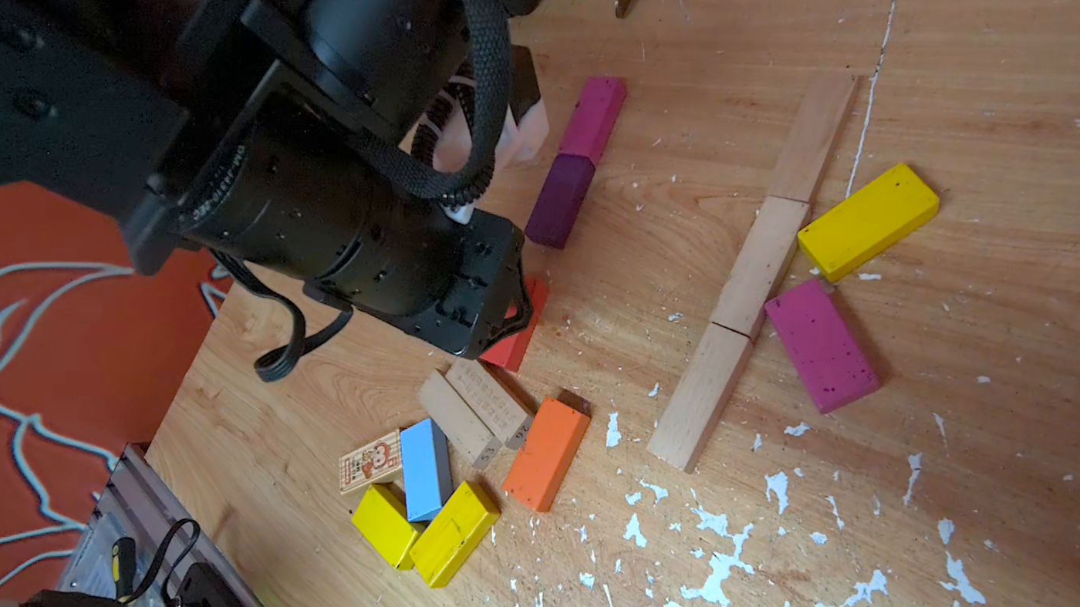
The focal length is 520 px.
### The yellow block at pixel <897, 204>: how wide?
It's about 0.032 m across.

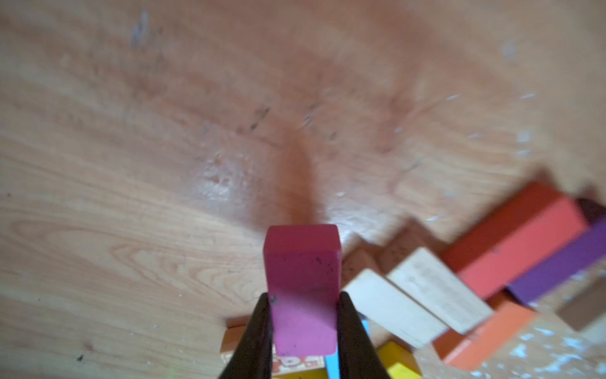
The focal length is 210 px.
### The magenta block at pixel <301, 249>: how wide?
It's about 0.028 m across.

